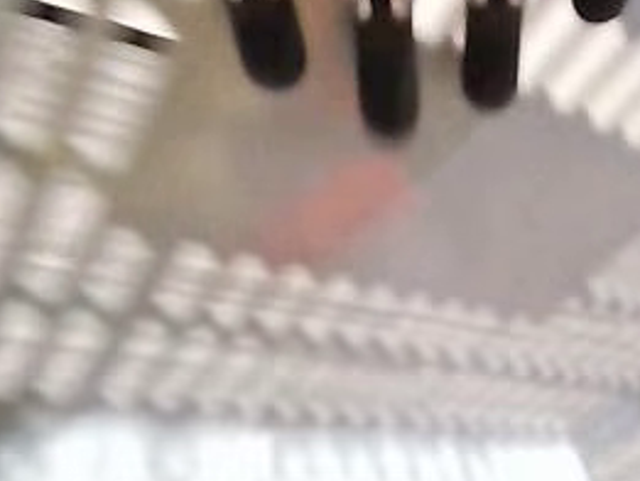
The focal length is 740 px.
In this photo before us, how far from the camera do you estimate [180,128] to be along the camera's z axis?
17.1cm

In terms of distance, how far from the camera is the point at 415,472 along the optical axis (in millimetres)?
297

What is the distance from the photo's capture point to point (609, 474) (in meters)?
0.32

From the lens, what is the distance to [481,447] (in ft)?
1.02

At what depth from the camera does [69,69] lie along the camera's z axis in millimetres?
154

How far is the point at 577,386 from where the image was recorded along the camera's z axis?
0.30 m
